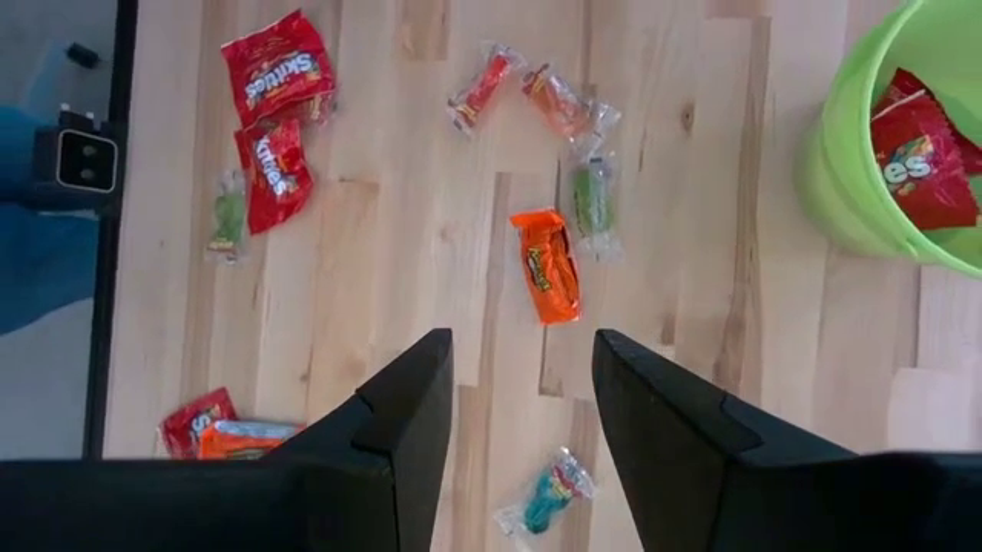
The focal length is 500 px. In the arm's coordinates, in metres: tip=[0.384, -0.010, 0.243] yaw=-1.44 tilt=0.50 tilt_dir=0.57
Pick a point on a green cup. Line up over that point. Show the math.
Green cup: at (925, 40)
Going straight down, the gripper lands at: (582, 328)
Offset right in the image ≈ 0.184 m
Offset up in the image ≈ 0.153 m
Image right, in the arm's axes = (cos(yaw), sin(yaw)) = (cos(-1.44), sin(-1.44)) = (0.130, -0.991)
Image up, in the arm's axes = (-sin(yaw), cos(yaw)) = (0.991, 0.130)
Move = offset right * image right + offset up * image up = 0.184 * (0.130, -0.991) + 0.153 * (0.991, 0.130) = (0.176, -0.162) m
Goal = tip + move = (0.384, -0.010) + (0.176, -0.162) = (0.560, -0.172) m
Length of the move = sqrt(0.176^2 + (-0.162)^2) = 0.239 m
Lined up already (within 0.02 m)? 0.239 >= 0.02, so no
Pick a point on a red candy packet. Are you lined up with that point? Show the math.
Red candy packet: at (281, 71)
Going straight down, the gripper lands at: (582, 328)
Offset right in the image ≈ -0.221 m
Offset up in the image ≈ 0.194 m
Image right, in the arm's axes = (cos(yaw), sin(yaw)) = (cos(-1.44), sin(-1.44)) = (0.130, -0.991)
Image up, in the arm's axes = (-sin(yaw), cos(yaw)) = (0.991, 0.130)
Move = offset right * image right + offset up * image up = -0.221 * (0.130, -0.991) + 0.194 * (0.991, 0.130) = (0.164, 0.244) m
Goal = tip + move = (0.384, -0.010) + (0.164, 0.244) = (0.548, 0.234) m
Length of the move = sqrt(0.164^2 + 0.244^2) = 0.294 m
Lined up (within 0.02 m)? 0.294 >= 0.02, so no
